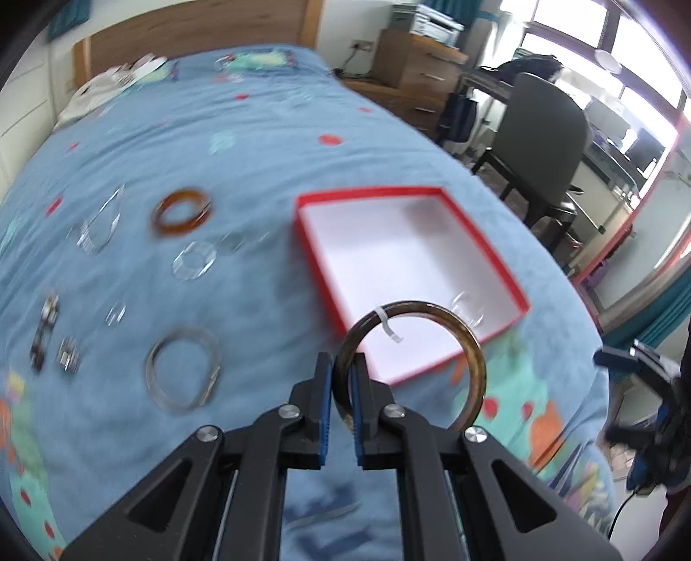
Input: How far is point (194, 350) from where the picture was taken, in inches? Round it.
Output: Approx. 8 in
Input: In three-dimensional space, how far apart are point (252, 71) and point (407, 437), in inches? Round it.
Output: Approx. 51 in
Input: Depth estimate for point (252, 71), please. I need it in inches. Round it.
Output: Approx. 32 in
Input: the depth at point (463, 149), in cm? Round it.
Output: Approx. 159 cm
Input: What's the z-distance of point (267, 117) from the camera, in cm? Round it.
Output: Approx. 48 cm
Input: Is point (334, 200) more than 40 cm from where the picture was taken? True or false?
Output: False
